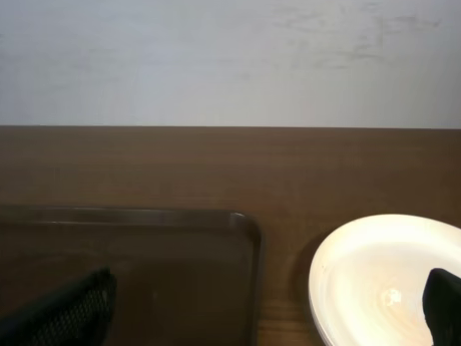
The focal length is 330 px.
Prompt: Please tell me the depth of the dark brown tray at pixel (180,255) as seen from the camera.
Response: 337 millimeters

Prompt: How distant is the clean white plate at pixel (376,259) from the gripper fingertips?
Response: 252 millimeters

Prompt: Give me the side offset to the dark brown tray, measured from the fingertips.
Response: Left: 91 millimeters

